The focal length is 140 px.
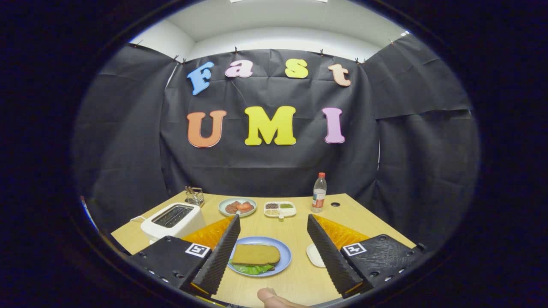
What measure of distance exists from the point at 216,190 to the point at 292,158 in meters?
0.624

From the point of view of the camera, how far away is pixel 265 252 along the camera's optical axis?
305 millimetres

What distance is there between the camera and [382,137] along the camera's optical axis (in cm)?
87.8

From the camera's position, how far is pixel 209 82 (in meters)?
0.866

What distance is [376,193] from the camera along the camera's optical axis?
91.9 cm

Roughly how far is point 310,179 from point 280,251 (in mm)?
705

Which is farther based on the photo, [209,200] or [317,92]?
[317,92]

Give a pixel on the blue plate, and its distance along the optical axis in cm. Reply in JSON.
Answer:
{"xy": [286, 256], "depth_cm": 30.1}

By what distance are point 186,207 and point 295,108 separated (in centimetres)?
94.8

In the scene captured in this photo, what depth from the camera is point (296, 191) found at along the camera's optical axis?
97.9 cm

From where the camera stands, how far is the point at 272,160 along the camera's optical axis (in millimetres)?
966

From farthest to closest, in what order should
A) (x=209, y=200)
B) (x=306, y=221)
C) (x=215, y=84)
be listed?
(x=215, y=84)
(x=209, y=200)
(x=306, y=221)

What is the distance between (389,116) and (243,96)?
3.772ft

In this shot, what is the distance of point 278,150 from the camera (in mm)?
967

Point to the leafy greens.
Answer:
(251, 269)

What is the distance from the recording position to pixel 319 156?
0.969m

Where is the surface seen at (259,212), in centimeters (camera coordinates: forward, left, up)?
(64.1, 9.2, -32.5)

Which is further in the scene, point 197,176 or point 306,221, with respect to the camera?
point 197,176

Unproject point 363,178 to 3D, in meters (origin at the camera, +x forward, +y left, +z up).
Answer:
(0.959, -0.701, -0.201)
